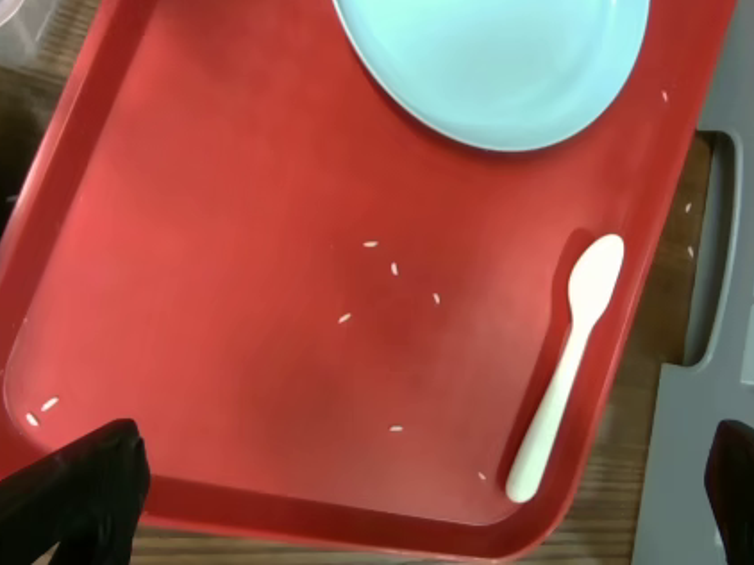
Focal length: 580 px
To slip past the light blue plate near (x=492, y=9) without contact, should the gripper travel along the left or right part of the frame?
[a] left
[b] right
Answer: [a] left
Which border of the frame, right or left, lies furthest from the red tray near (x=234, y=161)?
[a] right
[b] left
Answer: [a] right
